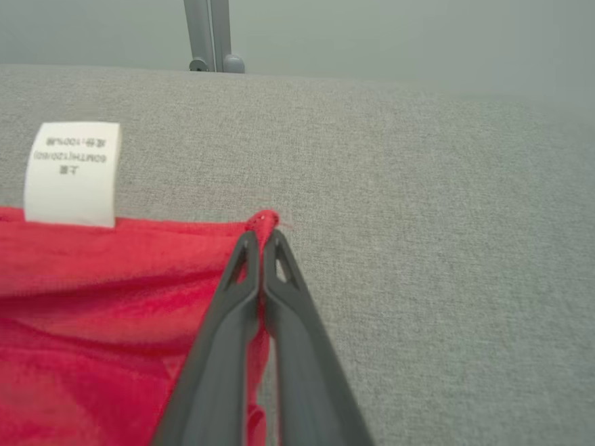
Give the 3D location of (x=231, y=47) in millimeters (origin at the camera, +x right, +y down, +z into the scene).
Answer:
(-117, -314, 576)

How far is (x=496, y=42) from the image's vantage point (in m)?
0.570

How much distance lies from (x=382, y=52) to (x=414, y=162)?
0.428 m

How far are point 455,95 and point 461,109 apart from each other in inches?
1.34

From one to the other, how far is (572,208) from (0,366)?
12.74 inches

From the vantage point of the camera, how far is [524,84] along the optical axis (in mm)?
624

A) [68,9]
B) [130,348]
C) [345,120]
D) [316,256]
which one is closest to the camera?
[130,348]

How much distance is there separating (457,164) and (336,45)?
1.385ft

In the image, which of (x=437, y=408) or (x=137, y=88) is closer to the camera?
(x=437, y=408)

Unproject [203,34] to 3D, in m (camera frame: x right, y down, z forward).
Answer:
(-0.162, -0.328, 0.553)

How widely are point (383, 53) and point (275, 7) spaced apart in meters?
0.197

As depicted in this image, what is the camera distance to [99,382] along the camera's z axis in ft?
0.404

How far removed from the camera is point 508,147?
270 mm

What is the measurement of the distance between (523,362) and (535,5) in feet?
1.941

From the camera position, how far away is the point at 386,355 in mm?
154

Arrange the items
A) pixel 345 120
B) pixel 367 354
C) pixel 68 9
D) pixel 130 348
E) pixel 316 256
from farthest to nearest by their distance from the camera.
pixel 68 9, pixel 345 120, pixel 316 256, pixel 367 354, pixel 130 348

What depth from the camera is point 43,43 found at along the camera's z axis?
54.6 centimetres

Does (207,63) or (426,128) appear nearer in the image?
(426,128)

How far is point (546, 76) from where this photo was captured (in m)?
0.611

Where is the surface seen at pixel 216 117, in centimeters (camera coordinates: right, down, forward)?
(-6.2, -8.2, 25.0)

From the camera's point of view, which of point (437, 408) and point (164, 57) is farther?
point (164, 57)

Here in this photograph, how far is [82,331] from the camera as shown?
126mm

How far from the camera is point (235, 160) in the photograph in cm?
21.9
